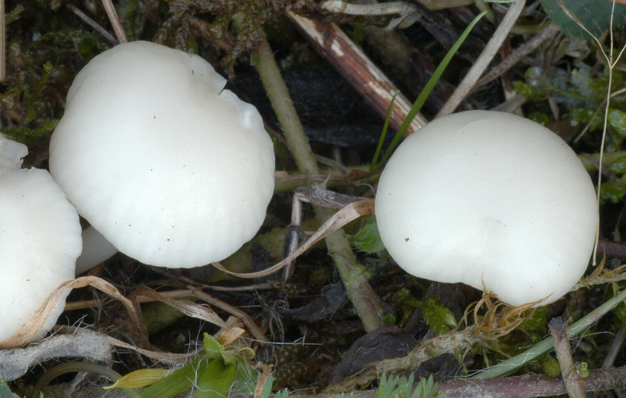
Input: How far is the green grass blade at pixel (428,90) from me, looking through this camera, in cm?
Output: 9.9
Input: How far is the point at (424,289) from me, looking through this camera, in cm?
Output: 10.4
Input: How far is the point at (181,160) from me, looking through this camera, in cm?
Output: 8.3
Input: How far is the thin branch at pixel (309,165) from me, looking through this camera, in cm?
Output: 10.5
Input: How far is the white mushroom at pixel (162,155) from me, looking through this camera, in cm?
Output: 8.3
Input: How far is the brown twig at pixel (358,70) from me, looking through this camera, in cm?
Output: 10.5
